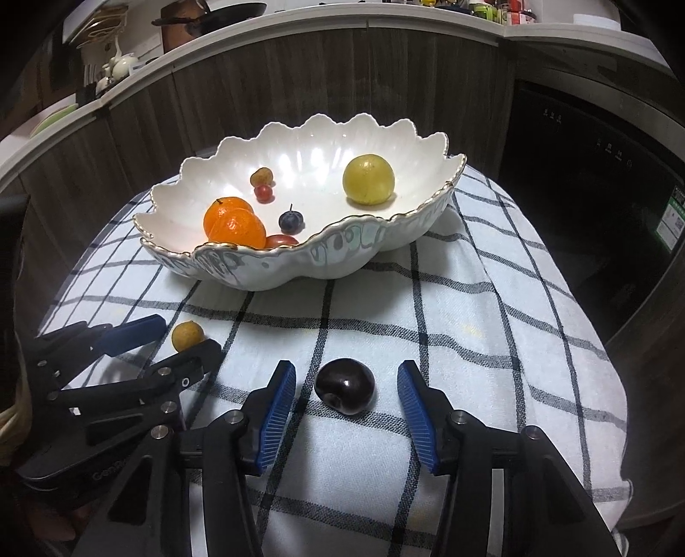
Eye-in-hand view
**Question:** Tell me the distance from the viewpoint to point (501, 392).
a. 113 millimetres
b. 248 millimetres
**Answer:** a

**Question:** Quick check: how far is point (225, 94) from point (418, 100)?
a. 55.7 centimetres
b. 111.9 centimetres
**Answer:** a

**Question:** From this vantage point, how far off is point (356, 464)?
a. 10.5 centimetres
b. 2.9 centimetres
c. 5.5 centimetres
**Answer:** a

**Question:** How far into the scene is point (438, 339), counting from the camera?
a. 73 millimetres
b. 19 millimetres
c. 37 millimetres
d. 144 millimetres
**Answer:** d

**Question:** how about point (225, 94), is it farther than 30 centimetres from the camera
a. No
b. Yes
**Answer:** b

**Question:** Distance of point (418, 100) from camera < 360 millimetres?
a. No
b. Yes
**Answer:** a

